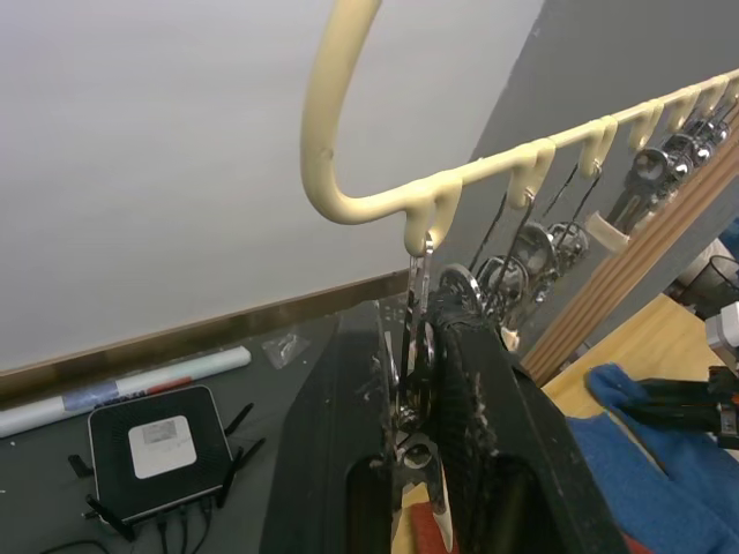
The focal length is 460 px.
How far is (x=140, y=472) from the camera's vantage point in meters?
0.84

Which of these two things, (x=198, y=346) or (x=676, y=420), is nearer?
(x=676, y=420)

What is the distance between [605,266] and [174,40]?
624mm

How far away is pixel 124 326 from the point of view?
35.96 inches

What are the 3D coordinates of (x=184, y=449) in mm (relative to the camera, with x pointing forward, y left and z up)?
(891, 353, -355)

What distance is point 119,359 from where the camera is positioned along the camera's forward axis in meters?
0.97

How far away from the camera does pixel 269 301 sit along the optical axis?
1.12m

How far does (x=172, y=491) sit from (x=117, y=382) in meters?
0.27

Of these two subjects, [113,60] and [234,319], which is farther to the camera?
[234,319]

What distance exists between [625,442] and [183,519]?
0.80 metres

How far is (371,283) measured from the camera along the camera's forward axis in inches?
52.05

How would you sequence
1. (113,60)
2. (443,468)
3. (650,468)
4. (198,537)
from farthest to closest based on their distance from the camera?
(198,537), (113,60), (650,468), (443,468)

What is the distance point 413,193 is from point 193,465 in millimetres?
950

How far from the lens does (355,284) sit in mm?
1278

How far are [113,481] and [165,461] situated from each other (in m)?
0.09

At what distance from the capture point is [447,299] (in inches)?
3.59

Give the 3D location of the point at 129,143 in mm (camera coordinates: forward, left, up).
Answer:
(663, 340, 183)

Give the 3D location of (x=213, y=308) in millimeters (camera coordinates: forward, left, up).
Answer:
(1022, 338, -88)

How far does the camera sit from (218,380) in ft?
3.48

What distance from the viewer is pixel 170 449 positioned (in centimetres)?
88.4

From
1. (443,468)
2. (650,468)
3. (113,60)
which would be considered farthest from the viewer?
(113,60)

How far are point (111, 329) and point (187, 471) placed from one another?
0.32 m

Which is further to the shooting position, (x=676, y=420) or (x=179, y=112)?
(x=179, y=112)
